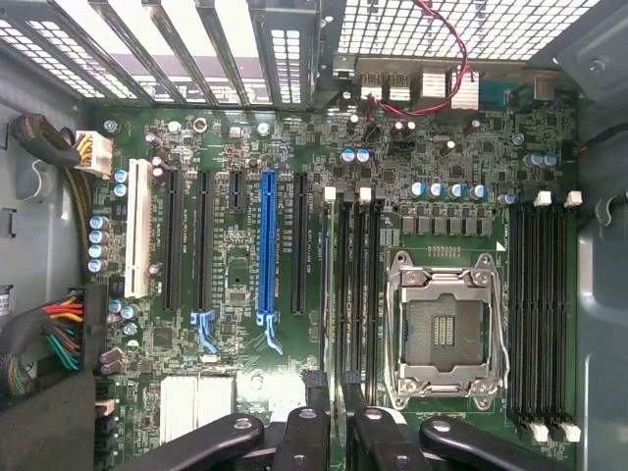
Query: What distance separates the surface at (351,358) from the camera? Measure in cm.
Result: The camera is 25.0 centimeters from the surface at (351,358).
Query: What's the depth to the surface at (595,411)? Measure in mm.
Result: 243 millimeters, roughly.
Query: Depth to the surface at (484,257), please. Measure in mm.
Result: Maybe 257 millimeters.
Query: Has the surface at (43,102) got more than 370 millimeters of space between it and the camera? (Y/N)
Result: N
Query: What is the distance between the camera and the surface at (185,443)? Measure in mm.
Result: It's 81 millimeters away.
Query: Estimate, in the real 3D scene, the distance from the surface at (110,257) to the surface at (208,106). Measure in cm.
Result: Best guess: 11.7 centimeters.
